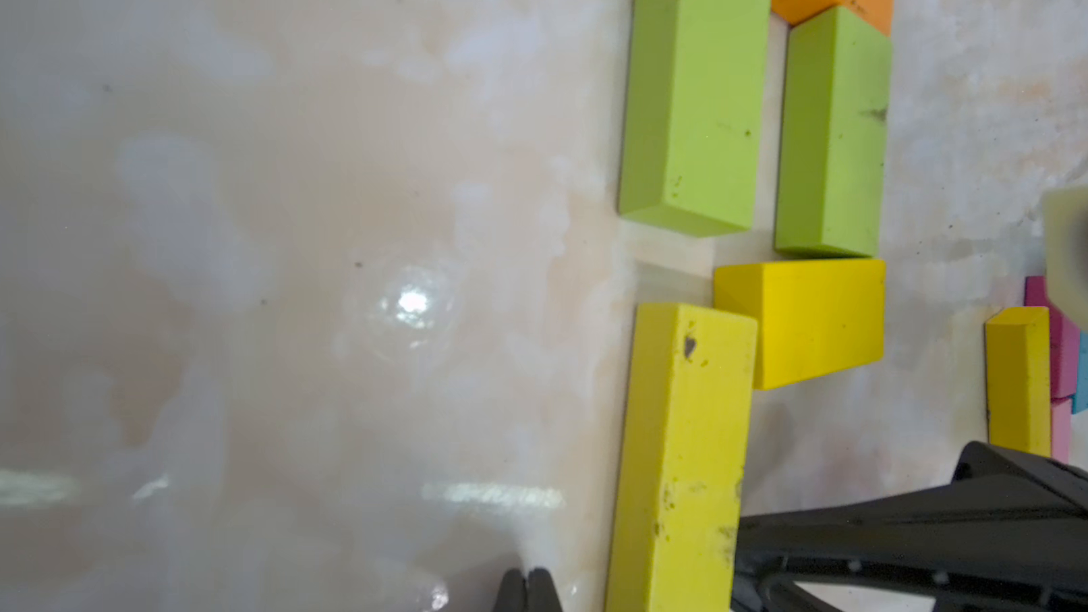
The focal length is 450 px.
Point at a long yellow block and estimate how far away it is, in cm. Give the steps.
Position in the image: (675, 506)
Edge pixels: (614, 513), (737, 526)
Size in the image = √((737 - 614)² + (526 - 513)²) = 124 px
Real size ≈ 2.9 cm
Distance = focal length · real size / size in the image = 450 · 2.9 / 124 = 10.5 cm
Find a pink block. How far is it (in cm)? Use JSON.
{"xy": [1062, 337], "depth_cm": 23.2}
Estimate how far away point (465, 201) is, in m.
0.09
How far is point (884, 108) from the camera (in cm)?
13.3
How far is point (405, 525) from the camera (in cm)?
8.6
